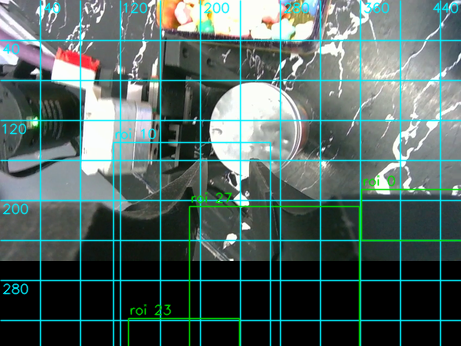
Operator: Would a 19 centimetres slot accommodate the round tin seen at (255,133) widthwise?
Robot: Yes.
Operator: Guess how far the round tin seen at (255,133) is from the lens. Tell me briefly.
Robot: Estimated at 20.0 centimetres.
